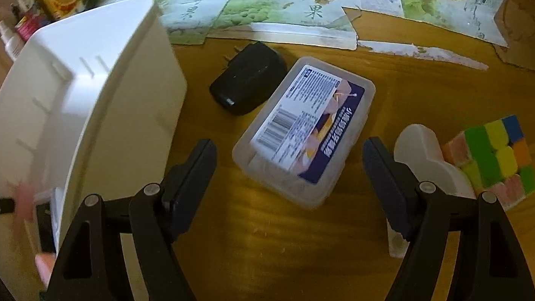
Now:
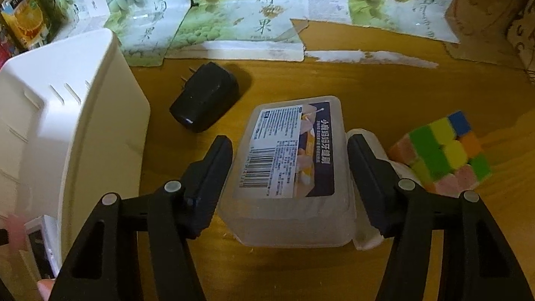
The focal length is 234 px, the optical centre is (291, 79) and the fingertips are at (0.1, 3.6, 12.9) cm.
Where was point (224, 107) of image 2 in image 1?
[270, 89]
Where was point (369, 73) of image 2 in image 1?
[423, 68]
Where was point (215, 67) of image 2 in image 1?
[263, 47]
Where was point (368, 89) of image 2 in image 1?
[421, 84]
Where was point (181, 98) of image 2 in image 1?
[223, 77]
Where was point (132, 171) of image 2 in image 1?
[160, 149]
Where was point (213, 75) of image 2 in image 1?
[260, 55]
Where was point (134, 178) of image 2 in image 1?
[161, 156]
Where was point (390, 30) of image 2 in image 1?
[443, 27]
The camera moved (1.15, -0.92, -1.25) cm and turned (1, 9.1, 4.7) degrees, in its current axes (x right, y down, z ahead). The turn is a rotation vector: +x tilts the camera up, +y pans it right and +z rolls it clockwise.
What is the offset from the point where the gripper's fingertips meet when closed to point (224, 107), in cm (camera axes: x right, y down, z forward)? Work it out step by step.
Same point in image 1: (270, 89)
Lens distortion: small
Corrected for the turn = (270, 89) rotated by (-1, -9.1, -4.7) degrees = (233, 97)
Disparity in y = 97 - 107 = -10 px
Pixels from centre = 97 - 79 = 18 px
Depth = (focal length · move down - pixels from centre · move ahead) / disparity = (234 · (-0.92) - 18 · (-1.25)) / (-10) = (-215.28 - (-22.5)) / (-10) = -192.78 / (-10) = 19.3 cm
Right of the camera = (x - centre x) · depth / focal length = (224 - 291) · 19.3 / 234 = -5.5 cm
Down from the camera = (y - centre y) · depth / focal length = (107 - 79) · 19.3 / 234 = 2.3 cm
From the fingertips = (right, down, depth) - fingertips = (-5.5, 2.3, 19.3) - (0.1, 3.6, 12.9) = (-5.6, -1.3, 6.4) cm
Would the fingertips close on that exact spot? no
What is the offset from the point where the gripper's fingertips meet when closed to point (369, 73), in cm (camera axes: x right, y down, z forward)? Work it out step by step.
Same point in image 1: (423, 68)
Lens distortion: too large to triangulate
Estimated depth ≈ 22.9 cm
Right of the camera ≈ 8.0 cm
Down from the camera ≈ -0.6 cm
From the fingertips = (right, down, depth) - fingertips = (8.0, -0.6, 22.9) - (0.1, 3.6, 12.9) = (7.9, -4.2, 10.0) cm
Would the fingertips close on that exact spot? no
